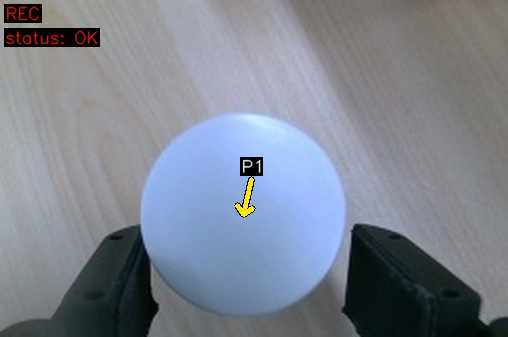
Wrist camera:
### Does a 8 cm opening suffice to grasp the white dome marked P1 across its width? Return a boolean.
true

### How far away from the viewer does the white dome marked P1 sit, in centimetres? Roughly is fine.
8 cm

